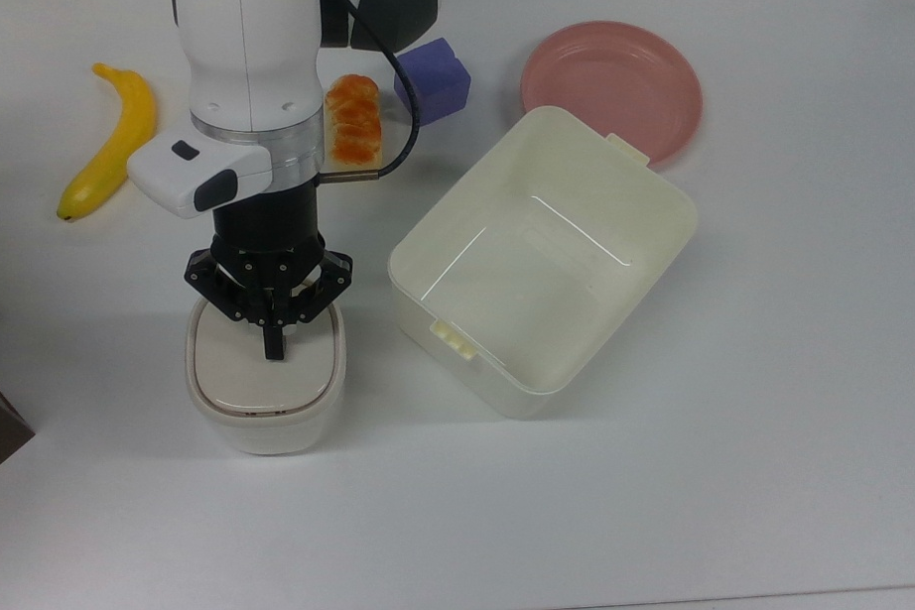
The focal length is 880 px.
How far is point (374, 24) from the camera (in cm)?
60.3
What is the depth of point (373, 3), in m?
0.590
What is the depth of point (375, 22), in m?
0.602
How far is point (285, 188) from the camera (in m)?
0.608
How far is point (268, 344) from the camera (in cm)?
70.8
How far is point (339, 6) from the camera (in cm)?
59.3
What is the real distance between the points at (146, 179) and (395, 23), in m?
0.197
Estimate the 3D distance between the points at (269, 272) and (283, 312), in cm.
4.1
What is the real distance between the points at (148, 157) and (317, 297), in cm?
17.5
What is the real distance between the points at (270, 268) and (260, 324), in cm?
5.8
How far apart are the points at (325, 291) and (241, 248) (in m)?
0.082
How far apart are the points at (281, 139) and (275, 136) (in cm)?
0.5
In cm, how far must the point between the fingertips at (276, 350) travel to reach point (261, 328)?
3.3
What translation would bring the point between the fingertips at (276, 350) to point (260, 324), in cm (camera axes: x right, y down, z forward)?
-0.8, -2.4, -3.3
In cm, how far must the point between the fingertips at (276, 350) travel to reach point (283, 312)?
5.5
